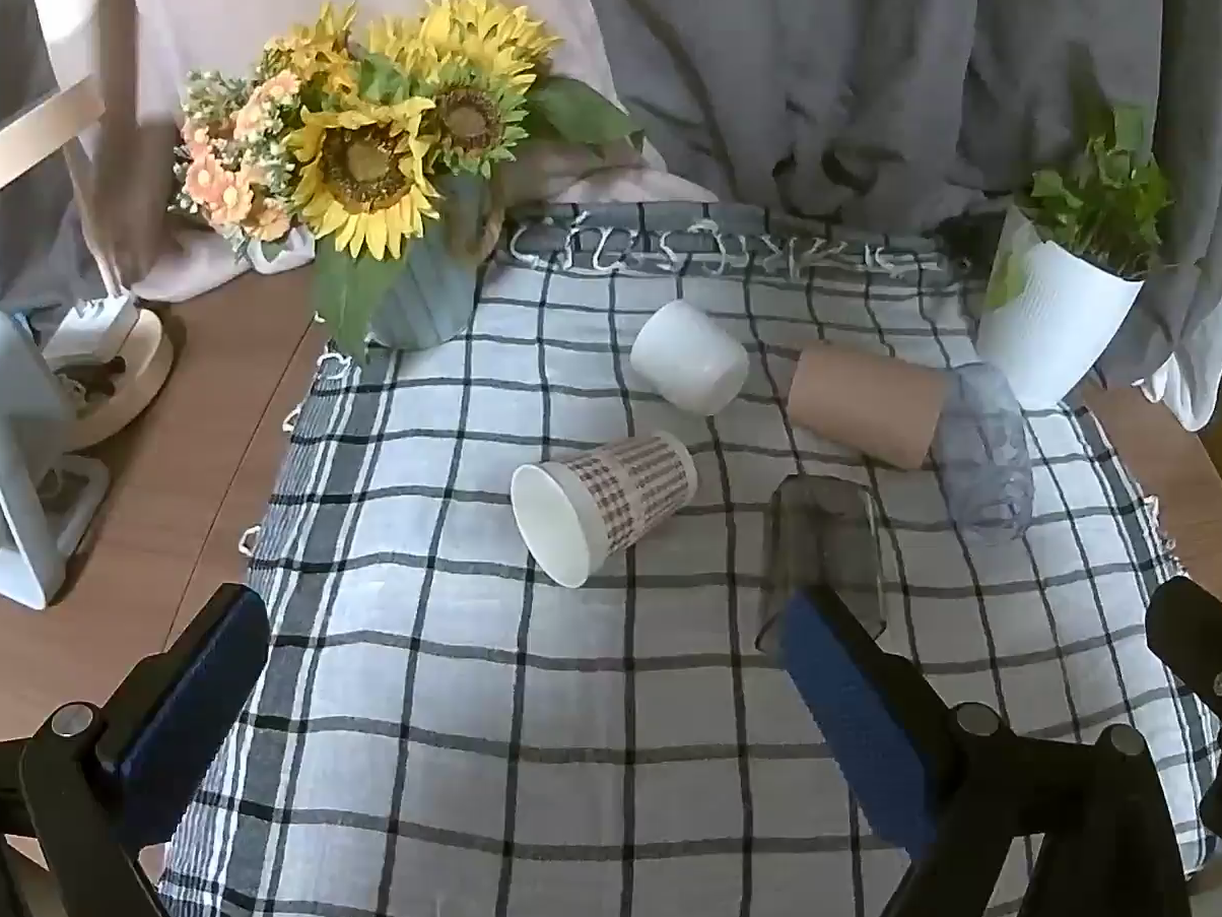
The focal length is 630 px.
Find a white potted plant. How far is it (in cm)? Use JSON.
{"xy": [1049, 322], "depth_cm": 35.9}
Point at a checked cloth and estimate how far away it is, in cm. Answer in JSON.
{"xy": [491, 748], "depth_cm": 29.0}
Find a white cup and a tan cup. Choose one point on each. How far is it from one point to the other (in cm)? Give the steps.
White cup: pixel (689, 357), depth: about 40.8 cm
Tan cup: pixel (867, 403), depth: about 36.9 cm
Offset in the image plane: about 12.0 cm
Depth offset = 40.8 - 36.9 = 3.9 cm
Straight-line distance = sqrt(offset in the image plane^2 + depth offset^2) = sqrt(12.0^2 + 3.9^2) = 12.6 cm
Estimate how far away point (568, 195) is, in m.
0.57
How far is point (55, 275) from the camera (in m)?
0.62
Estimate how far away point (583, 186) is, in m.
0.57
